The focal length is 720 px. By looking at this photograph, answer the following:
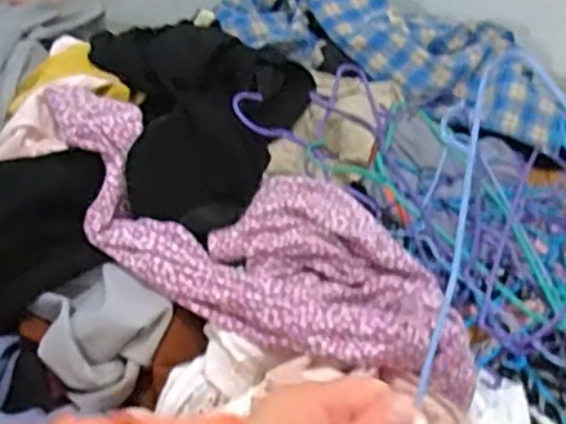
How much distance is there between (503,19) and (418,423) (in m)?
1.25

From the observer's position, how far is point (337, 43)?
4.132ft

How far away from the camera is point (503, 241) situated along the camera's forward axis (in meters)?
0.83

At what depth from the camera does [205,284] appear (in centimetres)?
61.9

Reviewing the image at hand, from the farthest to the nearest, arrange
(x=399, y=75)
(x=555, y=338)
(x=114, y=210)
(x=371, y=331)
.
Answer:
(x=399, y=75), (x=555, y=338), (x=114, y=210), (x=371, y=331)

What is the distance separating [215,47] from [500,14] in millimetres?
770

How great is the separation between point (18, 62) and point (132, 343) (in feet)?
1.48

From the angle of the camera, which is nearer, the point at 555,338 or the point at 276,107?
the point at 555,338

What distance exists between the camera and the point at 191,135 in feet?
2.36

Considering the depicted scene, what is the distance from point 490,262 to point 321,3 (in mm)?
667

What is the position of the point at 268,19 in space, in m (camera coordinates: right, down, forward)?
(-0.026, -0.351, 1.315)

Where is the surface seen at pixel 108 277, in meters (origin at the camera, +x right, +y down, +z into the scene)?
(-0.155, 0.058, 0.647)

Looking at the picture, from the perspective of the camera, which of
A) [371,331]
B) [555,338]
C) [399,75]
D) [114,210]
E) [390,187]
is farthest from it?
[399,75]

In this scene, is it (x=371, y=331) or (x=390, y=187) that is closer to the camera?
(x=371, y=331)

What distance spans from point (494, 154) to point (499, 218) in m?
0.15

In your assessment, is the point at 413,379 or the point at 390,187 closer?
the point at 413,379

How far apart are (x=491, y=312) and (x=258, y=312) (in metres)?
0.30

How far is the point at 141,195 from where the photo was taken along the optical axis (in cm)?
69.3

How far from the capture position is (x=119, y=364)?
0.63 metres

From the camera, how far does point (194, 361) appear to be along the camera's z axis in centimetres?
62.4

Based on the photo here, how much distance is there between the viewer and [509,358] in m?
0.75

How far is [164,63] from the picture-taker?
2.639 ft

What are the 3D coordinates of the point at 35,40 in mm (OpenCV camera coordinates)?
(-331, -229, 968)
